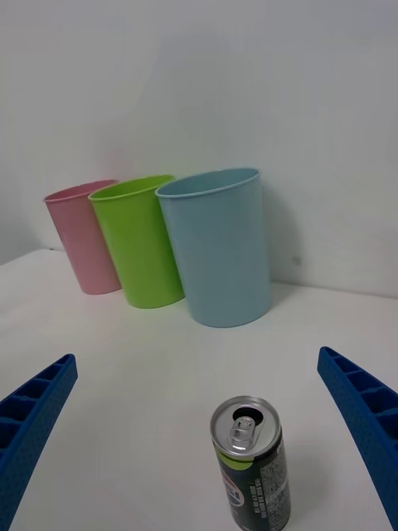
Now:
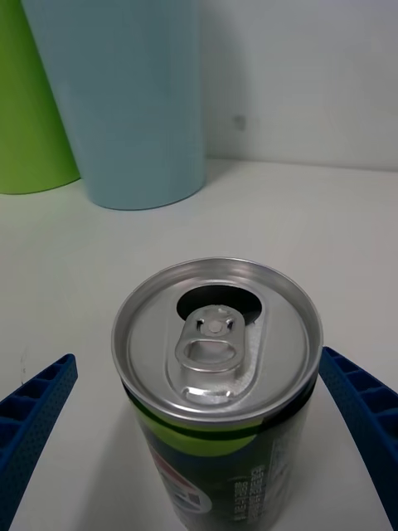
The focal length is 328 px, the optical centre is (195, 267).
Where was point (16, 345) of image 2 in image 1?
[152, 417]
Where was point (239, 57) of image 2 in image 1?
[294, 222]
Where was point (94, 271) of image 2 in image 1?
[194, 373]
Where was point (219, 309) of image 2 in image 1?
[247, 418]
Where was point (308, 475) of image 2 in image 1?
[304, 511]
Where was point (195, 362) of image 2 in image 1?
[236, 437]
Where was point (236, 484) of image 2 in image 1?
[250, 487]
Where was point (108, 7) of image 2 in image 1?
[209, 225]
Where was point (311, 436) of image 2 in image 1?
[309, 491]
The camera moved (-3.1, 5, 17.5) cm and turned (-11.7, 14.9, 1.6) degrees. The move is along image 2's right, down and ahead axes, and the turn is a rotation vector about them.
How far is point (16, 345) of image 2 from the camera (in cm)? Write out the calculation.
In image 1: (152, 417)
Lens distortion: small
Corrected for the turn = (152, 417) rotated by (11.7, -14.9, -1.6) degrees = (70, 351)
Shift in x = 70 - 16 = 54 px
Pixels from centre = 70 - 195 = -125 px
Depth = (focal length * move right - pixels from centre * move ahead) / shift = (328 * (-3.1) - (-125) * 17.5) / 54 = (-1016.8 - (-2187.5)) / 54 = 1170.7 / 54 = 21.7 cm
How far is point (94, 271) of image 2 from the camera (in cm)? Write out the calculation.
In image 1: (194, 373)
Lens distortion: small
Corrected for the turn = (194, 373) rotated by (11.7, -14.9, -1.6) degrees = (110, 306)
Shift in y = 306 - 271 = 35 px
Pixels from centre = 306 - 267 = 39 px
Depth = (focal length * move down - pixels from centre * move ahead) / shift = (328 * 5 - 39 * 17.5) / 35 = (1640 - 682.5) / 35 = 957.5 / 35 = 27.4 cm
